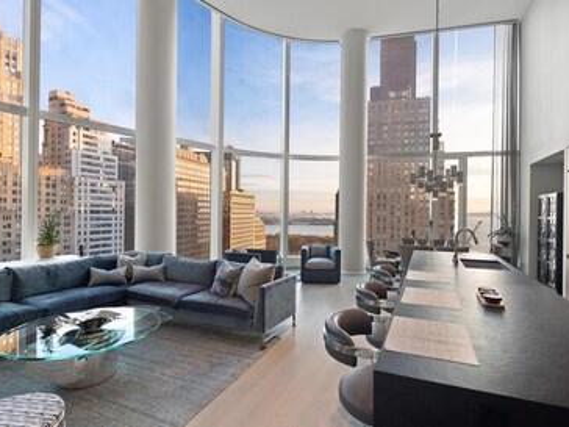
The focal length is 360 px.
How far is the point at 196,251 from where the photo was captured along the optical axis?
6890 millimetres

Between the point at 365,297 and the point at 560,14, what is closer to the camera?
the point at 365,297

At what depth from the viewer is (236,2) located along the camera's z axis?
6.39 m

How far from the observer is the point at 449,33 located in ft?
23.5

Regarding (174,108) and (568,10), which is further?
(174,108)

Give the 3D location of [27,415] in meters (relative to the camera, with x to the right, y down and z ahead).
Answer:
(-1.23, 0.97, 1.79)

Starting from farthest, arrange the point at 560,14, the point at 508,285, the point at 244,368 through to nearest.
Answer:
the point at 560,14, the point at 244,368, the point at 508,285

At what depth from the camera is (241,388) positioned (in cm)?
276

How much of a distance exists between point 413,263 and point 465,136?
5.22 metres

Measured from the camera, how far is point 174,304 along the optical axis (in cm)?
407

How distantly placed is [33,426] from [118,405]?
2.91 feet

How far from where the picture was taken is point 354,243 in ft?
24.0

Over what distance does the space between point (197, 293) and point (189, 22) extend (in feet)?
16.7

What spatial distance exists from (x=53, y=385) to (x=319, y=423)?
6.71ft

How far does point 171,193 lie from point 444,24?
601 centimetres

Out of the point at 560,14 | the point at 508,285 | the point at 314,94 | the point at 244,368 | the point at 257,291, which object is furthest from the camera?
the point at 314,94

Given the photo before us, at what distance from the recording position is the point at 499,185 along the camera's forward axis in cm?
685

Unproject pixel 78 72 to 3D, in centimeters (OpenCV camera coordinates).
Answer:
(-298, -206, 539)

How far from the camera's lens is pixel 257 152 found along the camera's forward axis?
7616 millimetres

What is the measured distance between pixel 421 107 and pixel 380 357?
732 cm

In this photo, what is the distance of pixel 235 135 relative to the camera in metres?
7.39

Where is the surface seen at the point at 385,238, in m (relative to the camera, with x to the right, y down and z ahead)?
(2.23, 0.54, 7.74)

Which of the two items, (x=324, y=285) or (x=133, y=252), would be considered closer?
(x=133, y=252)
